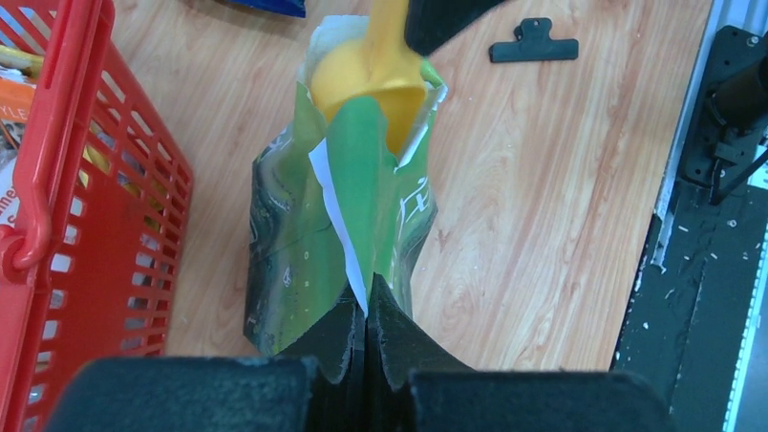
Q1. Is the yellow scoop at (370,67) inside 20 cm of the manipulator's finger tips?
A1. yes

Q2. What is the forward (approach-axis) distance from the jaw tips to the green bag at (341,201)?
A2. about 8 mm

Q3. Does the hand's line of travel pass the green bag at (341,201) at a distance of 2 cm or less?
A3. no

